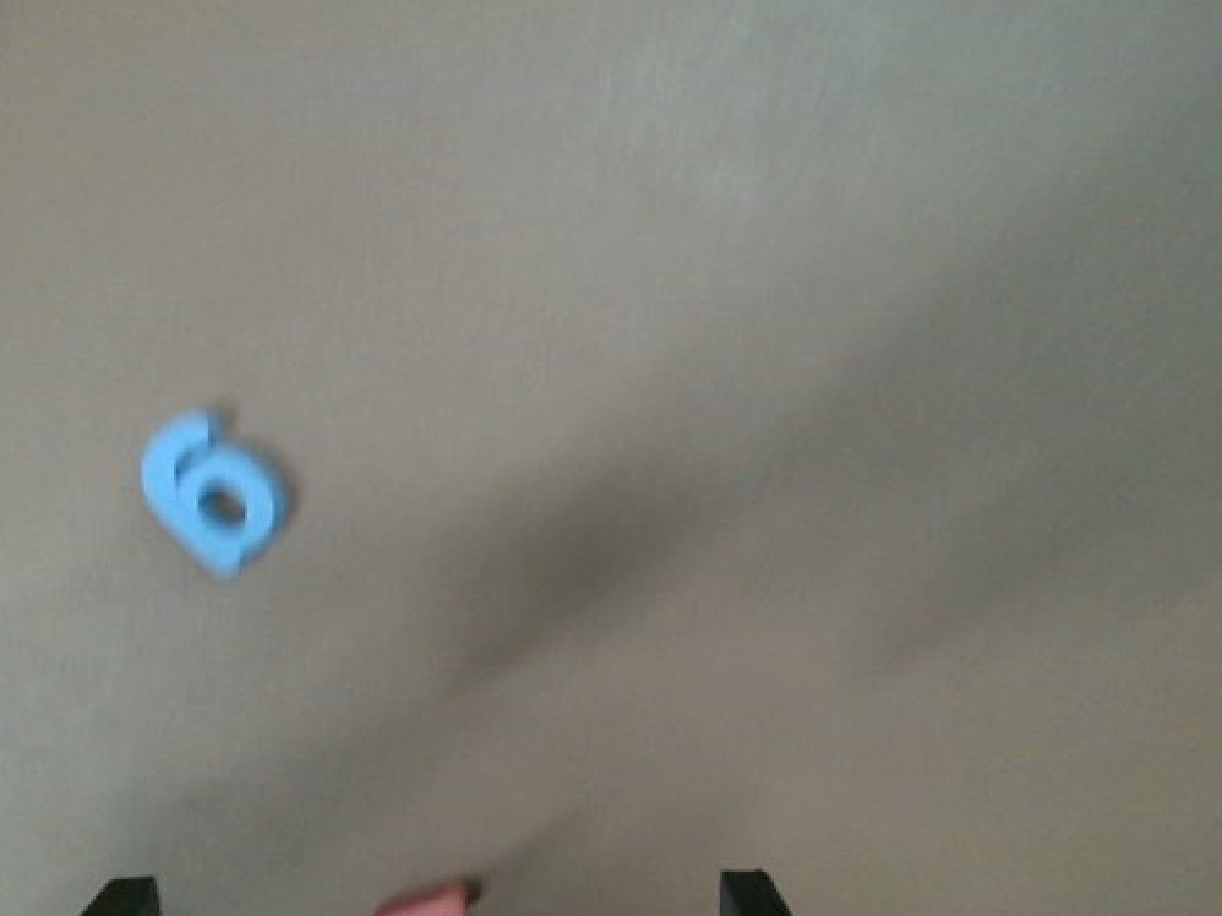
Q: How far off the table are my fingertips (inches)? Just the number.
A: 2.5
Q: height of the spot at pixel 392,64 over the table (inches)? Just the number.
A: 0.0
